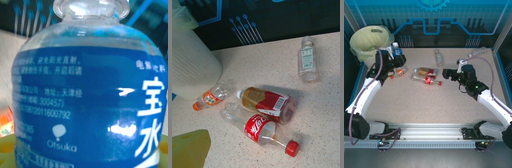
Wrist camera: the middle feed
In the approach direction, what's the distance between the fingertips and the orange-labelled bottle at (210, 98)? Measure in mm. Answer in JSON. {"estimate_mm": 321}
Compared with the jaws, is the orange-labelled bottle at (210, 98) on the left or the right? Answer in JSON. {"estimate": "left"}
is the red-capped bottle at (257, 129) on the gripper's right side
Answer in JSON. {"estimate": false}
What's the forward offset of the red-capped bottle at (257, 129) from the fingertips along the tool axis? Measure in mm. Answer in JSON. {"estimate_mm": 161}
